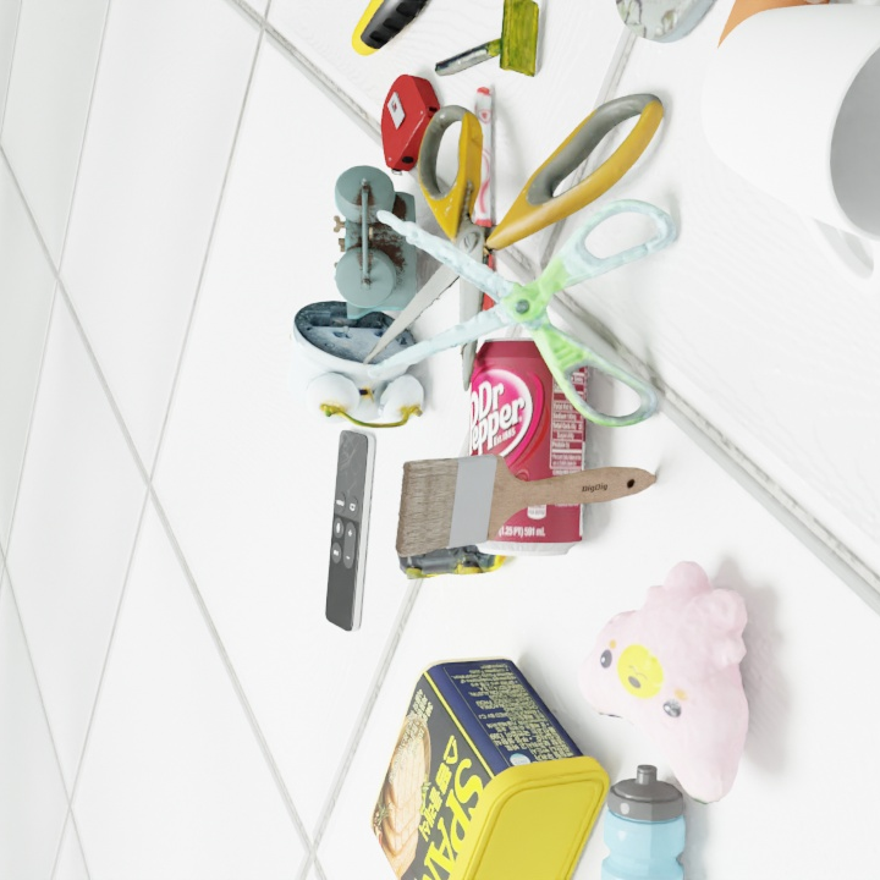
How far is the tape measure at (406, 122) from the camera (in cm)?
77.0
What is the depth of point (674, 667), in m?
0.49
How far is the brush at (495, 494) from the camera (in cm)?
53.4
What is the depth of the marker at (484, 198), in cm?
69.5
